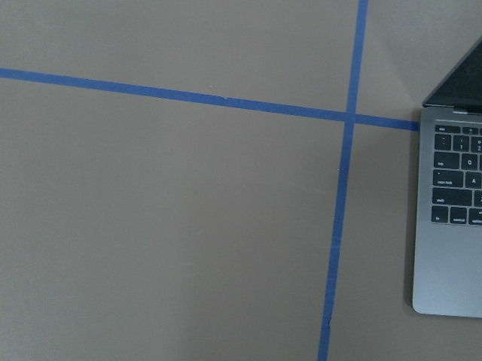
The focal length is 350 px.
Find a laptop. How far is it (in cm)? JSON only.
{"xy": [447, 267], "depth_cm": 36.0}
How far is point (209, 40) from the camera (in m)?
0.371
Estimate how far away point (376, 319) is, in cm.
36.7
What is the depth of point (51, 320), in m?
0.363
